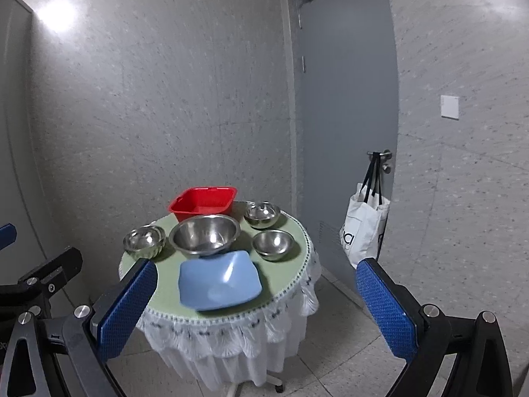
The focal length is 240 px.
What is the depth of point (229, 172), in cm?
164.5
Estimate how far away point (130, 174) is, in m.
1.345
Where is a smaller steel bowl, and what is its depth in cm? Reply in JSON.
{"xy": [261, 216], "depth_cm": 79.8}
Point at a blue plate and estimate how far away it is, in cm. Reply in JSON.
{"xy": [220, 281], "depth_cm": 52.5}
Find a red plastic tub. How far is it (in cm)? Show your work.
Position in the image: (196, 200)
Endpoints: (168, 207), (235, 196)
Size in the image = sqrt((235 - 168)**2 + (207 - 196)**2) = 68 px
Actual size ~ 25.5 cm
Depth = focal length * actual size / size in the image = 240 * 25.5 / 68 = 90.0 cm
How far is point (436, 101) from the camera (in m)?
0.704
